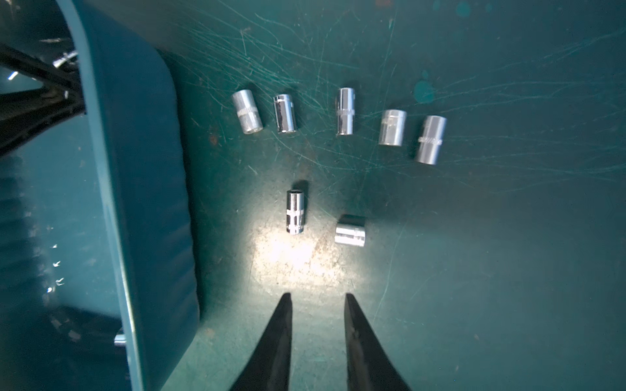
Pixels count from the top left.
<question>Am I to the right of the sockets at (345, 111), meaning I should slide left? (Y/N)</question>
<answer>N</answer>
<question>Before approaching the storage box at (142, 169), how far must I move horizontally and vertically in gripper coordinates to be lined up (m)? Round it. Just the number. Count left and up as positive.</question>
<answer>0.09, 0.05</answer>
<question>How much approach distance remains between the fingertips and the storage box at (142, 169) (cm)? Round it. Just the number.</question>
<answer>4</answer>
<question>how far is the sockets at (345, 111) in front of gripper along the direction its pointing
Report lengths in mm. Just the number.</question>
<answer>73</answer>
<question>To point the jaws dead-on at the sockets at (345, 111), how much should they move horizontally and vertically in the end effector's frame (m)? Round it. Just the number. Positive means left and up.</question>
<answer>-0.02, 0.07</answer>
